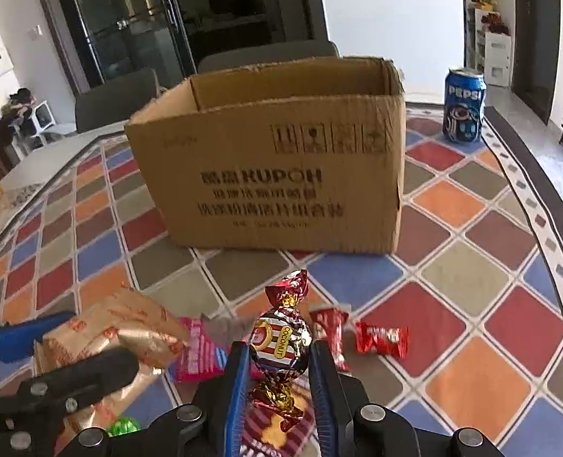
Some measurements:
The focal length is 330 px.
For this image, determine the depth of the pink packet located at (197, 353).
Its depth is about 21.7 centimeters.
Depth to the Costa Coffee biscuit pack located at (274, 444), please.
It's about 17.0 centimeters away.
Is the point at (505, 34) more distant from the camera than 400 centimeters?
no
Range to the open cardboard box located at (274, 177)?
It's about 25.7 centimeters away.
Give the 3D distance separating the foil-wrapped coconut candy located at (280, 340) and the point at (498, 423).
Estimated: 18.0 centimeters.
Depth of the gold packet located at (125, 327) from the viewer?
Approximately 12.6 centimeters.
Tell me the distance from the viewpoint to the foil-wrapped coconut candy located at (280, 340).
Close to 10.8 centimeters.
